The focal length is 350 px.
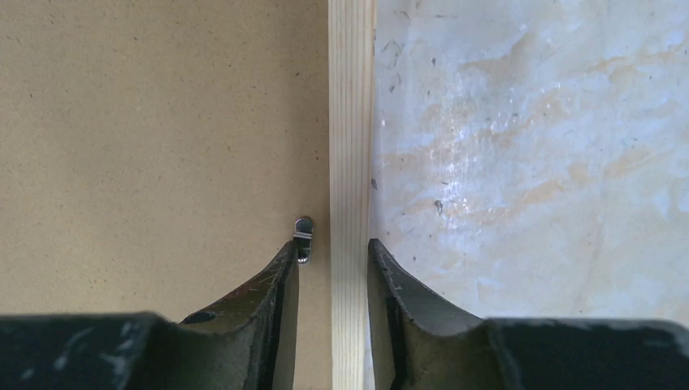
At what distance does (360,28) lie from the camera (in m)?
0.126

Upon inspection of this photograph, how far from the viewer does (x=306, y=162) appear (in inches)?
5.74

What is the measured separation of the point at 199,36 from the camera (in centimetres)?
13.0

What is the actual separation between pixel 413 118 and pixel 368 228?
0.163 feet

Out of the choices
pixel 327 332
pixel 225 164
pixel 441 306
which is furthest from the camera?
pixel 327 332

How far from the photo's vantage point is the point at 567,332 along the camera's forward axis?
3.3cm

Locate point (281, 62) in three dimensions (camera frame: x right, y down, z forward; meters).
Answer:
(-0.024, -0.050, 0.132)

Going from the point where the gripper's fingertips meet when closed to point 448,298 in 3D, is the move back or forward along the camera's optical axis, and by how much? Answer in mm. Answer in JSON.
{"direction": "forward", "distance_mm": 19}

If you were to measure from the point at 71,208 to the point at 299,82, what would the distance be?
12.3 centimetres

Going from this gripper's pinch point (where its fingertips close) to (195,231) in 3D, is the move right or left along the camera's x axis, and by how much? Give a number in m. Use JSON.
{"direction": "left", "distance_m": 0.065}

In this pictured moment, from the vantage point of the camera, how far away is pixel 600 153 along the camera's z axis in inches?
5.51

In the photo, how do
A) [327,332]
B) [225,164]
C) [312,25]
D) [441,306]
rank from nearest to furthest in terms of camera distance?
[441,306], [312,25], [225,164], [327,332]

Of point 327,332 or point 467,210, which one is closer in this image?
point 467,210

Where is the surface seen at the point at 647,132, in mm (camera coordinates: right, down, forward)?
(119, -26, 136)

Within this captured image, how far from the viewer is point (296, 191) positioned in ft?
0.494

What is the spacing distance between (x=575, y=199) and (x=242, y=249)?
0.486 feet

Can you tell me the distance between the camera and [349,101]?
134 millimetres

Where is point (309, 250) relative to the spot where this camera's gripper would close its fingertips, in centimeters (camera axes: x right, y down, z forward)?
(-1.2, 0.3, 0.9)

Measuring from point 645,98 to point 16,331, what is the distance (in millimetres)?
182

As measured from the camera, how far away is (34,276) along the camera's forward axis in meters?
0.176

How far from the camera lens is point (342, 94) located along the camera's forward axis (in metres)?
0.133

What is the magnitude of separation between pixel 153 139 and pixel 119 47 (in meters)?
0.036

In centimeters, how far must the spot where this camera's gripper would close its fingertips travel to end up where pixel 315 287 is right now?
3.1

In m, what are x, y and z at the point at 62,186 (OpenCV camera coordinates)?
(-0.128, -0.005, 0.157)

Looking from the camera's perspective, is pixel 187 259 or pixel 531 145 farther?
pixel 187 259

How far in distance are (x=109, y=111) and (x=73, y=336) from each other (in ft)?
0.462

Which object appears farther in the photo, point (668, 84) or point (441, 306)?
point (668, 84)
